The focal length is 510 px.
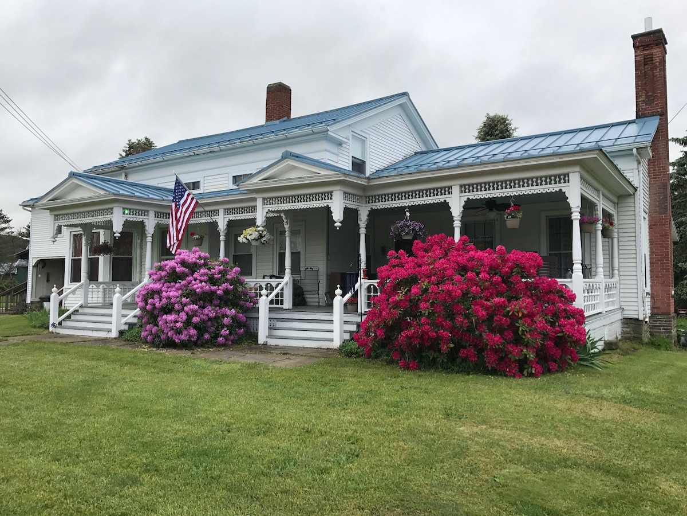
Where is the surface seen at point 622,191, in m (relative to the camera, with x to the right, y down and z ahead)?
(6.81, -1.63, 12.50)

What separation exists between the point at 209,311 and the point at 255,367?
126 inches

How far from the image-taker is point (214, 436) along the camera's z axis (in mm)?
4609

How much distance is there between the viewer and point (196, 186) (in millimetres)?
17453

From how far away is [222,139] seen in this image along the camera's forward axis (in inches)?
720

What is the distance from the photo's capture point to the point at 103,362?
8.81m

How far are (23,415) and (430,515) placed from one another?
4412 mm

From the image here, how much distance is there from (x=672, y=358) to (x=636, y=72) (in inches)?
323

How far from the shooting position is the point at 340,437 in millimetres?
4590

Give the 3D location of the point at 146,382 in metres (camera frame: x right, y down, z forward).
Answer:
(-2.74, 1.72, 7.12)

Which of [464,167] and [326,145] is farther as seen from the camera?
[326,145]

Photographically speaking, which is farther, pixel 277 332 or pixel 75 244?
pixel 75 244

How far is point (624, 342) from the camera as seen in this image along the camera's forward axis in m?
12.5

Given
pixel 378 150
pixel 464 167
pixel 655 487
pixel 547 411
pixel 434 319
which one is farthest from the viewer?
pixel 378 150

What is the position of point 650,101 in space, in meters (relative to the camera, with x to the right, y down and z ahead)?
(8.53, -4.34, 14.25)

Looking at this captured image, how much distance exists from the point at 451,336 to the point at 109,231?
14945 mm

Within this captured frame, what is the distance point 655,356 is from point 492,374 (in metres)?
5.51

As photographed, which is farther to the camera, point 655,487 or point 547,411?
point 547,411

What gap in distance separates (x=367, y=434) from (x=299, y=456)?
81cm

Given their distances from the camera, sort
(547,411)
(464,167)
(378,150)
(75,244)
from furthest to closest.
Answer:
(75,244), (378,150), (464,167), (547,411)

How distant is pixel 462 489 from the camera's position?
11.4ft

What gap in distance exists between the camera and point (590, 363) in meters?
8.38

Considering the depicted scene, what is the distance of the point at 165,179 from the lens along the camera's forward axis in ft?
60.1
